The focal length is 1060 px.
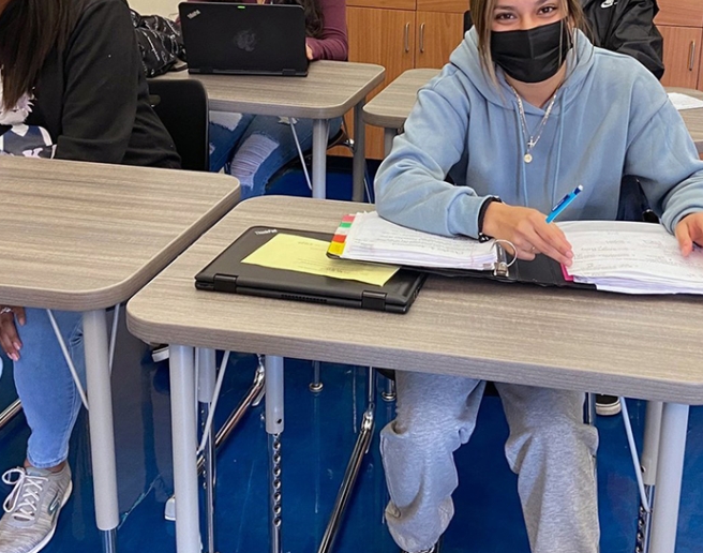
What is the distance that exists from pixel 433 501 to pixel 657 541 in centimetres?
40

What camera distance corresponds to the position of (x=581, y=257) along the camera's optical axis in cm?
141

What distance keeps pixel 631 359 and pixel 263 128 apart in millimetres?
1840

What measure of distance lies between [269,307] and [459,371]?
0.26m

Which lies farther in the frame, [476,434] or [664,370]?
[476,434]

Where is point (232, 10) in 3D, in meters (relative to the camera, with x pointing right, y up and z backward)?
(-0.30, 0.66, -2.62)

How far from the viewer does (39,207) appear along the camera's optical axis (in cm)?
170

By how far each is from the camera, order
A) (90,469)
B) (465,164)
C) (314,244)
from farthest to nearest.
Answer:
(90,469)
(465,164)
(314,244)

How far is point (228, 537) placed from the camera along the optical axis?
2044 mm

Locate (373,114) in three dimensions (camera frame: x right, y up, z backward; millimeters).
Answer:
(49, 362, -2368)

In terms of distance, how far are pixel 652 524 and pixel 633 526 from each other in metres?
0.77

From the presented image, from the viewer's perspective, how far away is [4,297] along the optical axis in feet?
4.56

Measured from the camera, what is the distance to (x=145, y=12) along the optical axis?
14.1ft

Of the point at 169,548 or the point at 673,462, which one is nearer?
the point at 673,462

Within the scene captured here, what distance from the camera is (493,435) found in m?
2.45

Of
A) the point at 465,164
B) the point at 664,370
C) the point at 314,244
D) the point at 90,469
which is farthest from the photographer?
the point at 90,469

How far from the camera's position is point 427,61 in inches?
160

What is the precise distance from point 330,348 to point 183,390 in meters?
0.27

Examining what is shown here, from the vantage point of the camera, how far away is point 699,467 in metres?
2.34

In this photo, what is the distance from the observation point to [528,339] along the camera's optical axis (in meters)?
1.26

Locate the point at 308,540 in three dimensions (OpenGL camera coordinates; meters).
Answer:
(-0.08, -0.51, -2.04)

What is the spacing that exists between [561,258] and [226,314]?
1.41 ft

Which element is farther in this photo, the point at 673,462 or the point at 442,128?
the point at 442,128
